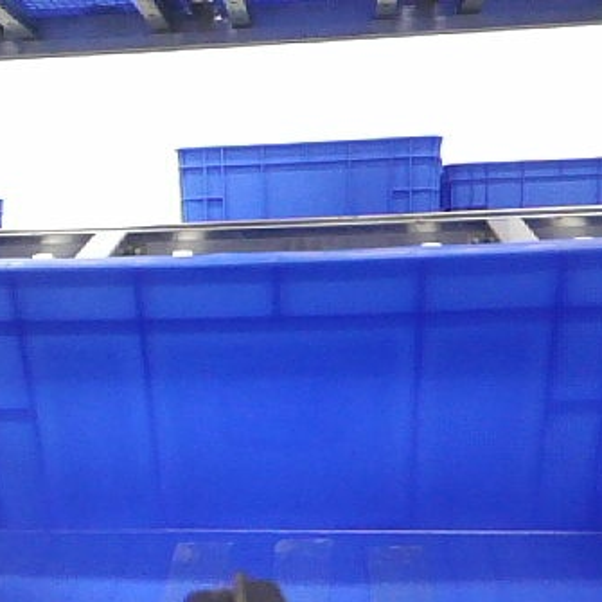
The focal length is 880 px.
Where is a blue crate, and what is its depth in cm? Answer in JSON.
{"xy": [389, 175], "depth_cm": 143.6}
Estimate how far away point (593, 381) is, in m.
0.44
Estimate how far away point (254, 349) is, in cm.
45.1
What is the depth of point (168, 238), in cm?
111.4
